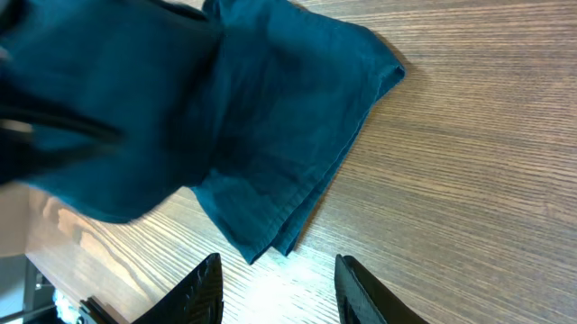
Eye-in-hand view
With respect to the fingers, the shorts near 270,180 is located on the left.
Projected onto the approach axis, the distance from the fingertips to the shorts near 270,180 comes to 8.5 in.
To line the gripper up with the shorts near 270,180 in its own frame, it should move 0.7 in to the left and 3.3 in down.
